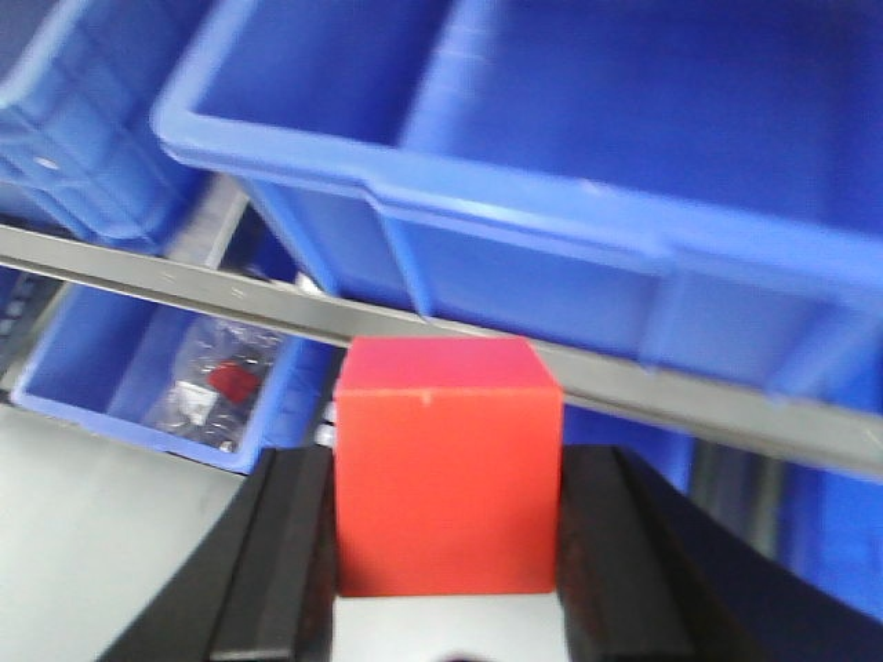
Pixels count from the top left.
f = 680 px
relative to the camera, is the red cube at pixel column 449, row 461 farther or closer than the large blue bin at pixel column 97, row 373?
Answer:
closer
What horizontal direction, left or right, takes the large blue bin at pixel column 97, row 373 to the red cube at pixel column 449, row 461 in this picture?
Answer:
right
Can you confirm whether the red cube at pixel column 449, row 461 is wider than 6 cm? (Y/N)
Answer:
N
